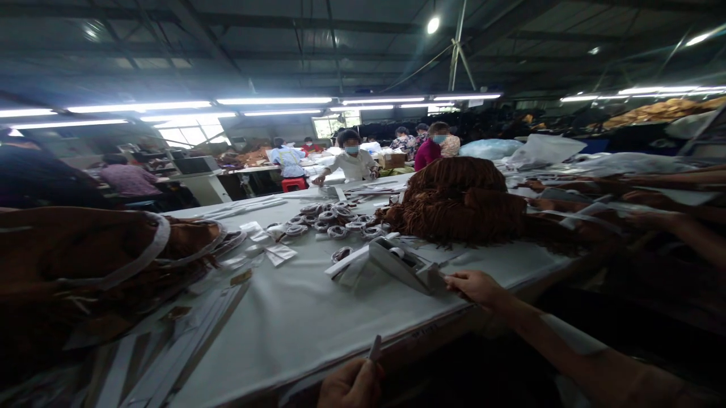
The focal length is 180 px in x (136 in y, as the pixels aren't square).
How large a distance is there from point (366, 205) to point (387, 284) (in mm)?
621

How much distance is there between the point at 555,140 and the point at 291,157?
9.833ft

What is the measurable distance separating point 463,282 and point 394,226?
0.428m

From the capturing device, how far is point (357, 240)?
715 mm

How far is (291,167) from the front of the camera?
3012 millimetres

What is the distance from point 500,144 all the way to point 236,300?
410.8 cm

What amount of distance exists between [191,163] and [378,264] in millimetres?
2534

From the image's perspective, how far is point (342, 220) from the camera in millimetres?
801

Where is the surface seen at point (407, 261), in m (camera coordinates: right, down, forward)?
(0.130, 0.205, 0.478)

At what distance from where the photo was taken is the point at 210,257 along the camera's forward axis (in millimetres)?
627

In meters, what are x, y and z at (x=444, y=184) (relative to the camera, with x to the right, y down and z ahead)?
(0.321, -0.103, 0.668)

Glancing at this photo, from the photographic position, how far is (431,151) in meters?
1.943

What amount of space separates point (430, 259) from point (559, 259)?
38.1 centimetres

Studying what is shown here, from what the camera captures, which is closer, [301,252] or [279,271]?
[279,271]

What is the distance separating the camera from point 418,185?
75.9 cm

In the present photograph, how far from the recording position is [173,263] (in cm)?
52.7

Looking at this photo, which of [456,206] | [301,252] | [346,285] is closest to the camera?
[346,285]

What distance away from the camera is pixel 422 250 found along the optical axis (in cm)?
61.3

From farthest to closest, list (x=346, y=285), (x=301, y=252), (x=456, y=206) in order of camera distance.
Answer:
(x=301, y=252)
(x=456, y=206)
(x=346, y=285)

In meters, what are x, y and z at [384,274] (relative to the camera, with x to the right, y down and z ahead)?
(0.072, 0.272, 0.517)

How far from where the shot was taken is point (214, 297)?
0.510 metres
